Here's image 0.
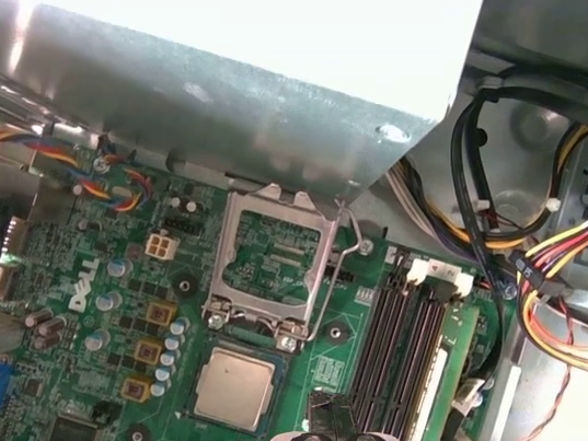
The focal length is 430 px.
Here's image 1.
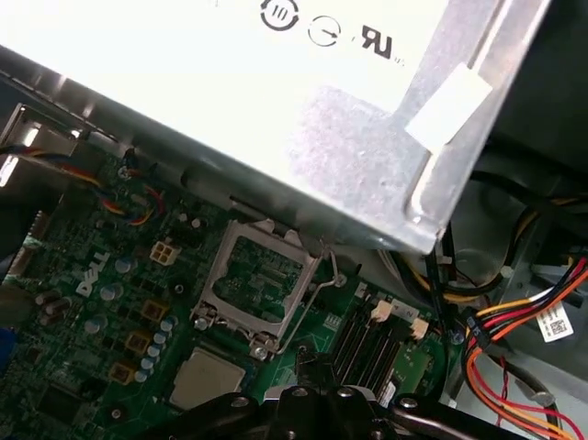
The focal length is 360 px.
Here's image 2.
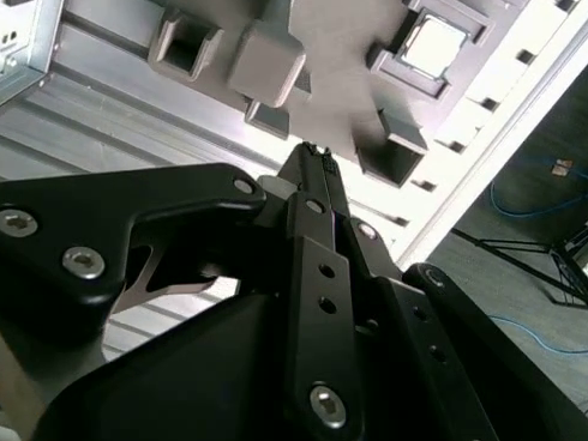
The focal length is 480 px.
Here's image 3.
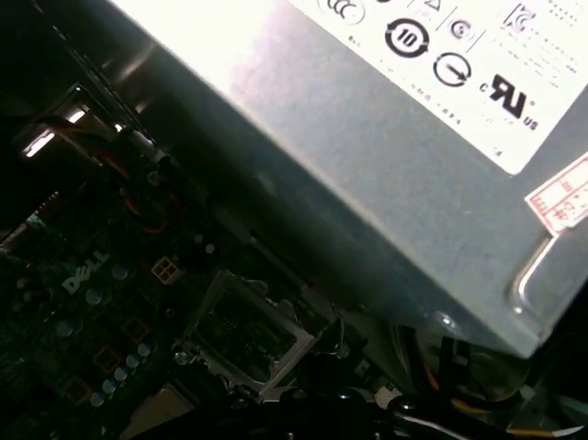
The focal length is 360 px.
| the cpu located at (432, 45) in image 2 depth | 12.5 inches |
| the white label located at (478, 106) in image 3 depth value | 2.1 inches |
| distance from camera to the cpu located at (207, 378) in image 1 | 7.6 inches |
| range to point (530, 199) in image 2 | 55.7 inches |
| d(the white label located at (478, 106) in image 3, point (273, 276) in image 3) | 5.9 inches |
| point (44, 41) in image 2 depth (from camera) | 12.7 inches |
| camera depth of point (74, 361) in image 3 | 6.9 inches |
